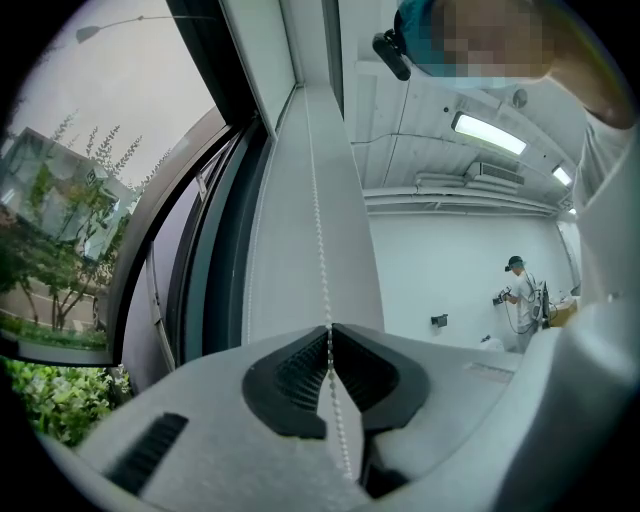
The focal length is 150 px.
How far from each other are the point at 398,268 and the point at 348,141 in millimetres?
1691

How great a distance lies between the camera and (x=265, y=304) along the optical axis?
0.229m

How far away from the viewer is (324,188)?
0.969 ft

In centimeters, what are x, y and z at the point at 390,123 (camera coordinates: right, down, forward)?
(65.0, -126.7, 110.2)

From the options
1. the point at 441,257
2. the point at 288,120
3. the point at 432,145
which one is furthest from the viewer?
the point at 441,257

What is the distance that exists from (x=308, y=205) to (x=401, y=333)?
1773 mm

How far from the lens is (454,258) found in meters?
1.650

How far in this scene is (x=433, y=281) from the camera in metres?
1.604

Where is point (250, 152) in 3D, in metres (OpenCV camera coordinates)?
(-0.184, -0.262, 0.320)

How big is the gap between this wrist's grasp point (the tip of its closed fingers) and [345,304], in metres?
0.111

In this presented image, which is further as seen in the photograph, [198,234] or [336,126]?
[336,126]

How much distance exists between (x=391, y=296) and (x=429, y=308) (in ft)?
1.628

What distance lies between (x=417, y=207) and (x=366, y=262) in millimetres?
2161

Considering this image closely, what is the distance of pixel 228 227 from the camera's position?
0.808ft

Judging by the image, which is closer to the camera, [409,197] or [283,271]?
[283,271]

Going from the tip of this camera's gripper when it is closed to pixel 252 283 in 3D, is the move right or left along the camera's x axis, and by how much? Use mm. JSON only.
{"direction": "left", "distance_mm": 129}

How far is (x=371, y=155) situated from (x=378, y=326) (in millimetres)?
1828

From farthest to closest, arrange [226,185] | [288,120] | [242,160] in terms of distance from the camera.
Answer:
1. [288,120]
2. [242,160]
3. [226,185]

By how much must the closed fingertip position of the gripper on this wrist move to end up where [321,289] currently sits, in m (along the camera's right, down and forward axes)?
(-0.010, 0.000, 0.118)

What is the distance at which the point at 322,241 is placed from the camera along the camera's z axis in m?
0.255

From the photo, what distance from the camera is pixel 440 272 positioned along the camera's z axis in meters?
1.624

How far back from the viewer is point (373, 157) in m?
1.495

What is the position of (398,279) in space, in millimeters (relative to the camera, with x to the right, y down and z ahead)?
(906, 293, 1682)

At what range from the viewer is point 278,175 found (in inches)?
12.80

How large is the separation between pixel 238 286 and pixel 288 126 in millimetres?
526

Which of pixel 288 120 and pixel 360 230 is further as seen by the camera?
pixel 288 120

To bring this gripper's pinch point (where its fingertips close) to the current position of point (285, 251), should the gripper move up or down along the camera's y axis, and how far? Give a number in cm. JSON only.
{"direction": "up", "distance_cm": 6.0}
